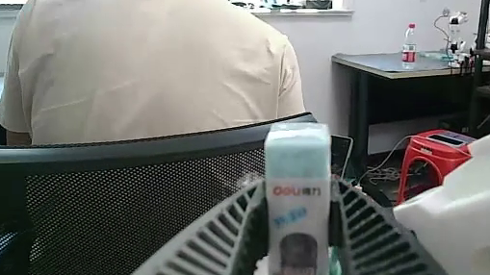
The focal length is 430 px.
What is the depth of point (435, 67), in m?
2.11
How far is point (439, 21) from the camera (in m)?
2.73
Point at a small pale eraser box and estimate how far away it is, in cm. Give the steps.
Location: (298, 230)
Edge pixels: (269, 228), (327, 228)
Span in pixels = 327 − 269 = 58 px
Physical span ≈ 1.6 cm
Depth = focal length × physical span / span in pixels = 430 × 1.6 / 58 = 11.9 cm
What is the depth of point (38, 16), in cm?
58.5
